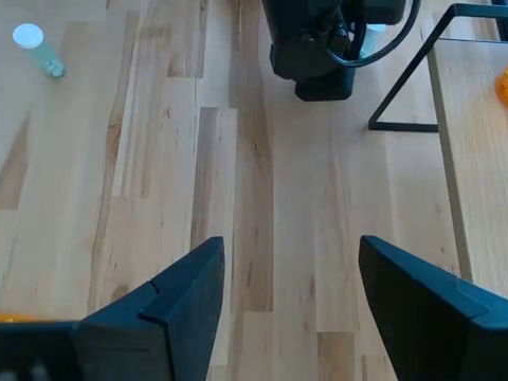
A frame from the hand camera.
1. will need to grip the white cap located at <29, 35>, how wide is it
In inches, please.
Probably around 1.2 in.
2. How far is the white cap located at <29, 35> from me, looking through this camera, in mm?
I'd estimate 349 mm.
